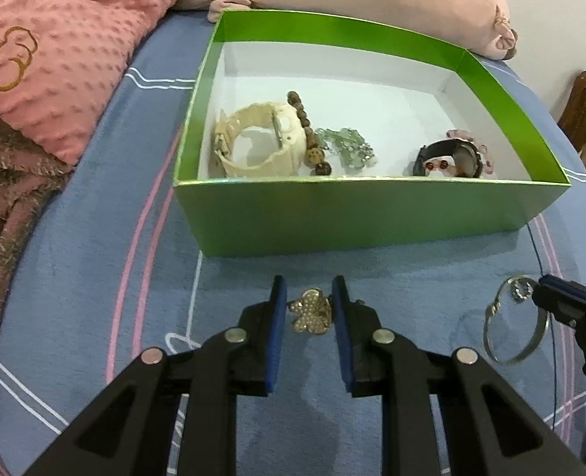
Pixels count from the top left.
Work out how far point (x=289, y=344) is from the camera's viewpoint. Use a full sentence.

The distance between the camera and point (x=289, y=344) comes out to 14.2 centimeters.

More than 20 centimeters between the camera and the green box near (x=365, y=216)?

no

How far is the cream watch near (x=258, y=139) from where the picture was taken? Use a full sentence.

The range from the camera to the cream watch near (x=258, y=139) is 20.4 centimeters.

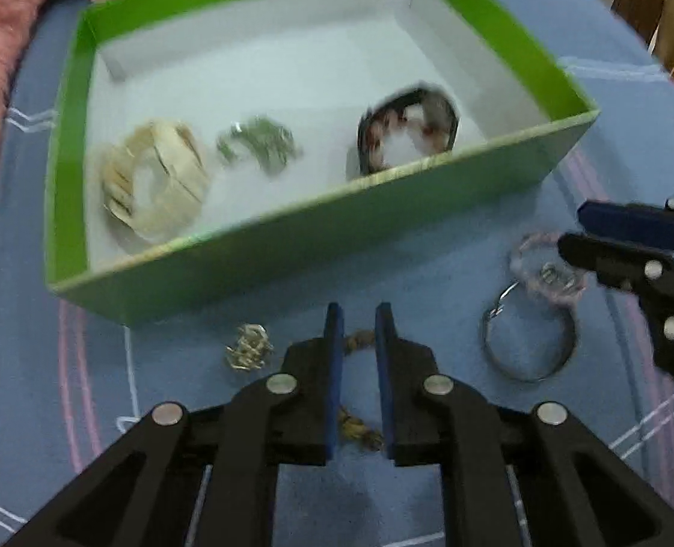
Work out how far the green box near (x=296, y=235) is from the camera's viewpoint. Use a full sentence.

The distance between the camera and the green box near (x=296, y=235) comes out to 14.5 centimeters.

More than 40 centimeters between the camera and point (x=292, y=326)?

no

How far is point (x=476, y=95) from where the picture was taken? Tell me briefly.

The range from the camera to point (x=476, y=95) is 23.7 centimeters.

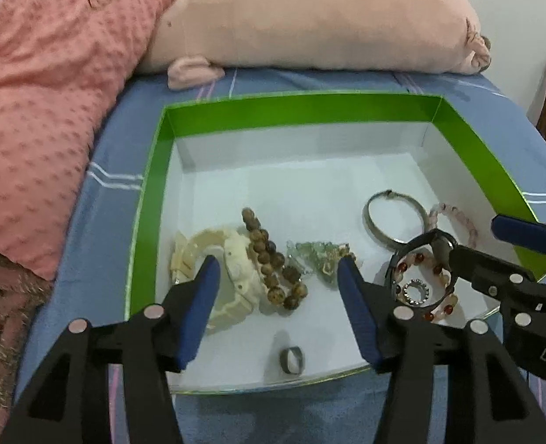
Work out how far the green-walled box near (x=483, y=150) is from the camera's viewpoint. Use a full sentence.

The distance between the camera and the green-walled box near (x=483, y=150) comes out to 18.0 centimeters.

More than 40 centimeters between the camera and point (x=380, y=213)?

no

How far is point (x=499, y=233) from where the picture was taken? Tell me briefly.

The range from the camera to point (x=499, y=233) is 13.6 centimeters.

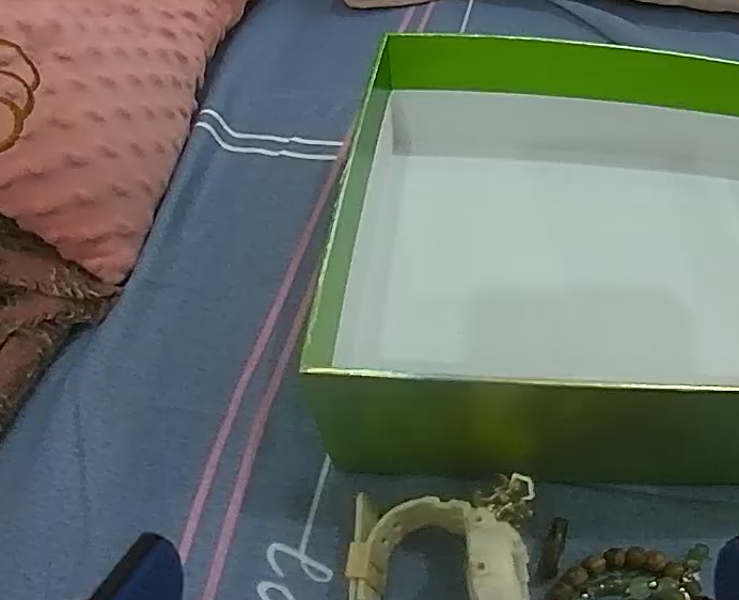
Work out how far point (x=647, y=216) is from the camera's viewpoint. Use a full sentence.

The distance between the camera and point (x=647, y=216) comes out to 32.2 centimeters.

More than 40 centimeters between the camera and the open green box near (x=660, y=425)?

no

How far is point (x=597, y=14) from where the picture was taken? Tell me briefly.

The range from the camera to point (x=597, y=14) is 45.4 centimeters.

